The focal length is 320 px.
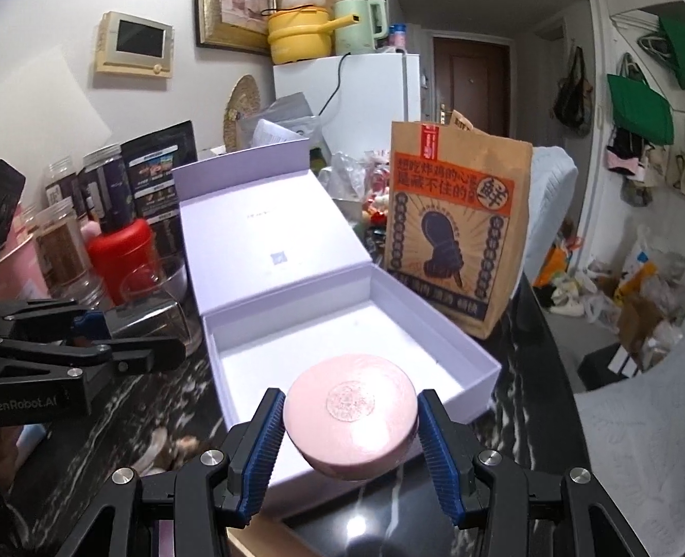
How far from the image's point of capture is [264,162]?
471 mm

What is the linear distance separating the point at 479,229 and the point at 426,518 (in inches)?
10.74

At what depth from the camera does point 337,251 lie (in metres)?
0.407

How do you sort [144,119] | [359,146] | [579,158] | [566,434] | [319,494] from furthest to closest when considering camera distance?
[579,158] → [359,146] → [144,119] → [566,434] → [319,494]

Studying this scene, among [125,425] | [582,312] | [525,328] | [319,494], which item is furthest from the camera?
[582,312]

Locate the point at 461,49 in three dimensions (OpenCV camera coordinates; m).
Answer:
(1.327, -2.706, 2.799)

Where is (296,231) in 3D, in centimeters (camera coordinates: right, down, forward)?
(-6.2, -6.4, 42.0)

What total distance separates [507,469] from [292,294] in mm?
327

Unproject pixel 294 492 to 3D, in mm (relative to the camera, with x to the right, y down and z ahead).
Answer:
(-34, 143, 177)

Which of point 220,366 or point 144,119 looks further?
point 144,119

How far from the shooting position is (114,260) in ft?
1.106

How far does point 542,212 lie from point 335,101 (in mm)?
775

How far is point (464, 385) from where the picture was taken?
0.925 ft

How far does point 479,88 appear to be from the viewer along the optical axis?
3003 millimetres

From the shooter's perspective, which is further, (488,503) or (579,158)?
(579,158)

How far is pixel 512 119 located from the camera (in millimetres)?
2978

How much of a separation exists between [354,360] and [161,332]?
10.6cm

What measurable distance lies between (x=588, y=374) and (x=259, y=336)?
4.473 feet

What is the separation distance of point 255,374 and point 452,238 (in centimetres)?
26.1

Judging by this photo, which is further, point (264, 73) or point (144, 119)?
point (264, 73)

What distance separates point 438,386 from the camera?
0.292 m

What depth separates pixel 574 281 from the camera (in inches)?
62.37

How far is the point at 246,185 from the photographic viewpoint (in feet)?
1.547
